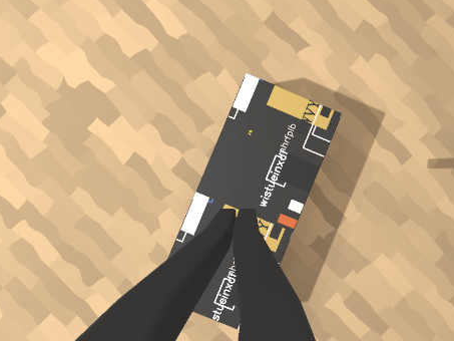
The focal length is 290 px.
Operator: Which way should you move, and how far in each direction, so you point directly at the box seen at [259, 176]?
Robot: 0.4 inches to the right / 0.1 inches up.
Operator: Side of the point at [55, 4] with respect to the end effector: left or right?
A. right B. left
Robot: B
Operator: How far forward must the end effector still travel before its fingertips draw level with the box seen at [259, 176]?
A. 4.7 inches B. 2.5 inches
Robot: A
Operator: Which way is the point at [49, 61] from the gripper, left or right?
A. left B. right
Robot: A
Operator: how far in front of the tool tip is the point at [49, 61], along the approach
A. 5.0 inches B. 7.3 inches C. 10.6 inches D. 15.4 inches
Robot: B
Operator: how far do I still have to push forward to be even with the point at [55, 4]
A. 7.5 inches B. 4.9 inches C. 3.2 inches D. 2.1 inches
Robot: A
